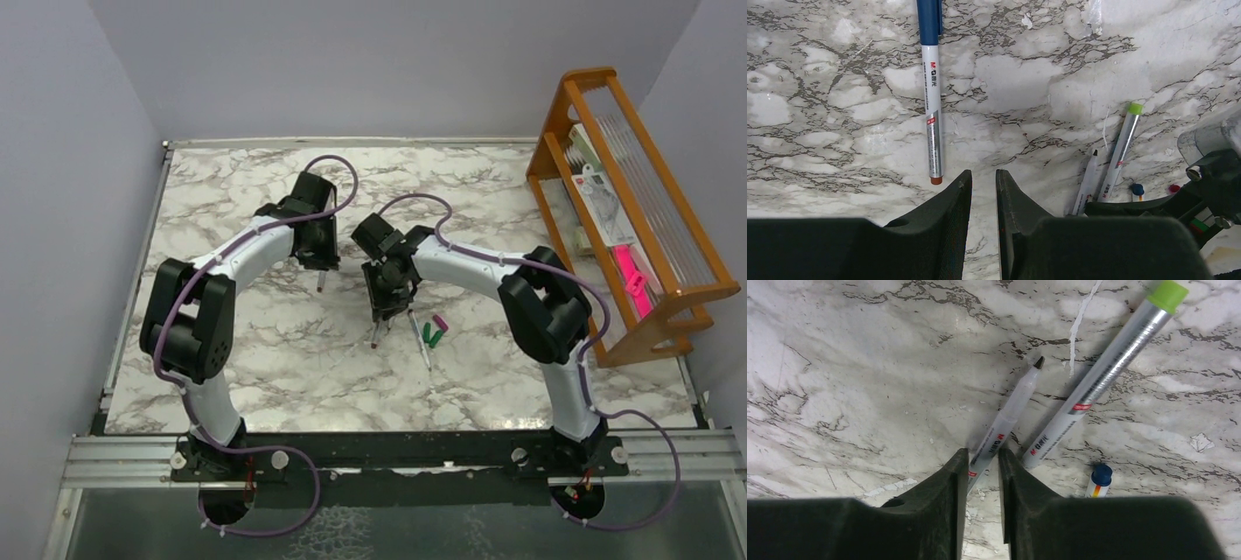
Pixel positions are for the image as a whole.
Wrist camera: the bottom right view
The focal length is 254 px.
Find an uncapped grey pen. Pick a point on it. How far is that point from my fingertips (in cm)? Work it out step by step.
Where the fingertips would meet: pixel (984, 453), depth ≈ 14.9 cm
Uncapped grey pen: pixel (1012, 411), depth ≈ 12.2 cm
Forward = object depth - fingertip depth = 12.2 - 14.9 = -2.7 cm
Right of the fingertips ≈ 1.5 cm
Down from the fingertips ≈ -2.3 cm
Straight-line distance = √(forward² + right² + down²) = √((-2.7)² + 1.5² + (-2.3)²) = 3.9 cm
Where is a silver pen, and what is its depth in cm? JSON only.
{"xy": [1102, 375], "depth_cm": 10.1}
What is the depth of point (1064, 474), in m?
0.151
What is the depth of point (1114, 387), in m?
0.112
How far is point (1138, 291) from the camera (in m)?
0.089
